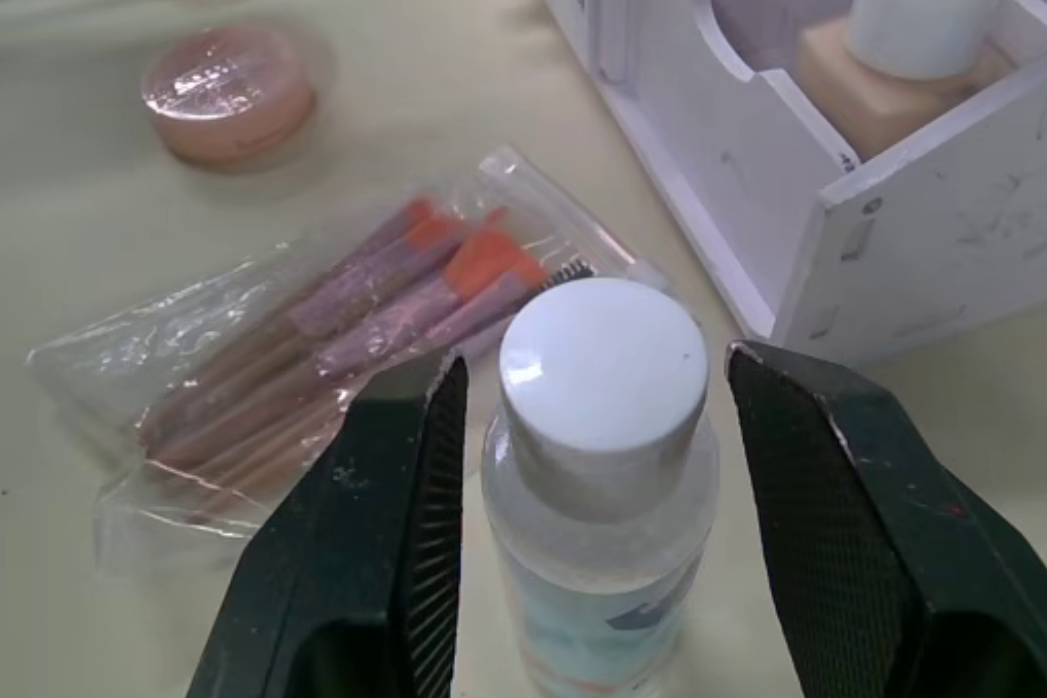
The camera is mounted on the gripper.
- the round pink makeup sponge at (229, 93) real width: 5 cm.
